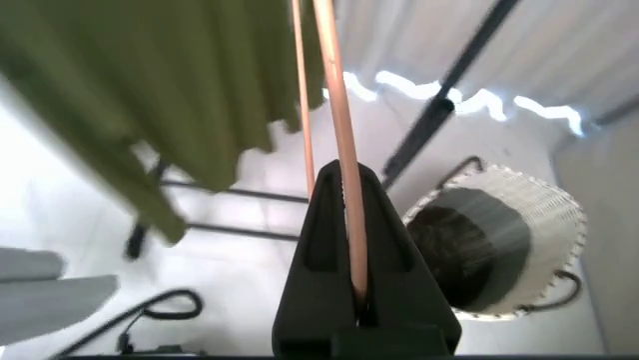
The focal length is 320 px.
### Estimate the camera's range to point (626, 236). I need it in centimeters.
109.2

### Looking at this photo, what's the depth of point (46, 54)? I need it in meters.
0.309

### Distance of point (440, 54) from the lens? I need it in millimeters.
1245

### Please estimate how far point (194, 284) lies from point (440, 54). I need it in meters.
1.231

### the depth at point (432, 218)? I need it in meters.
1.142

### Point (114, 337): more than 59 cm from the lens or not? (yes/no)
yes

